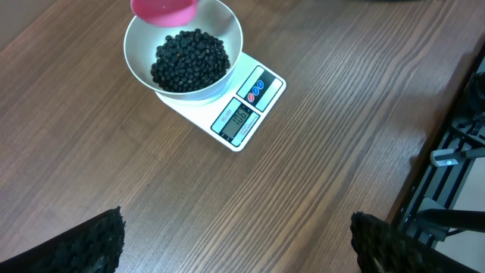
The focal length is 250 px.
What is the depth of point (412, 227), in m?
0.374
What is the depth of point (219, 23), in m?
0.392
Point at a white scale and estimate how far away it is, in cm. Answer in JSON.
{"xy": [229, 117], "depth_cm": 40.2}
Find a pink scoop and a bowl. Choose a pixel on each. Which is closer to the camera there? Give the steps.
Pink scoop: pixel (167, 14), depth ≈ 29.8 cm
Bowl: pixel (216, 21), depth ≈ 39.1 cm
Compare the depths: 29.8 < 39.1
Closer to the camera: pink scoop
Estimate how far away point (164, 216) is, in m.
0.384
